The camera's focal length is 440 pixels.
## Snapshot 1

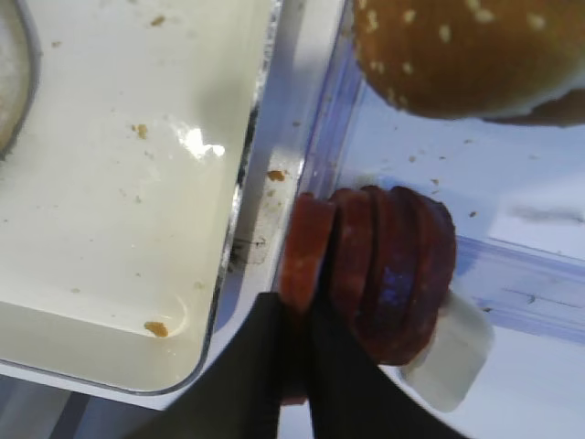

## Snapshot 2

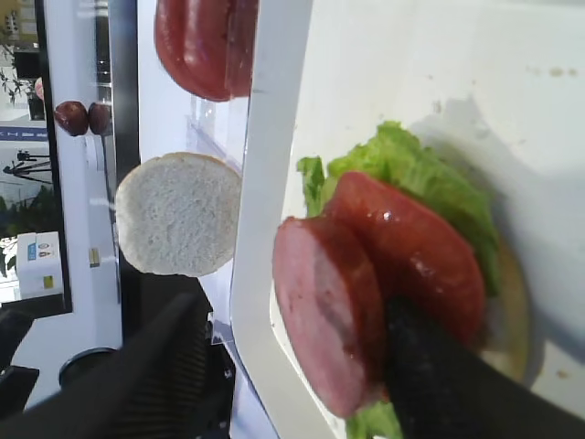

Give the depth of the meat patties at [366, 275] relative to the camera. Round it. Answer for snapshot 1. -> about 13cm
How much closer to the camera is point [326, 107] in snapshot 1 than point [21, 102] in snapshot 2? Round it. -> 326cm
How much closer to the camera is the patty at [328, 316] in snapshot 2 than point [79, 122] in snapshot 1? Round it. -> 5cm
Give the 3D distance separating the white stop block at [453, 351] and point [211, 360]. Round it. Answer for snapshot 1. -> about 8cm
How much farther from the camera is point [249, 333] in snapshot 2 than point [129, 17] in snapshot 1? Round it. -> 13cm
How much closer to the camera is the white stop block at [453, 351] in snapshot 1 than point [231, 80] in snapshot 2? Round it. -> 11cm
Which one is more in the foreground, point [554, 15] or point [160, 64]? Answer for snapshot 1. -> point [554, 15]
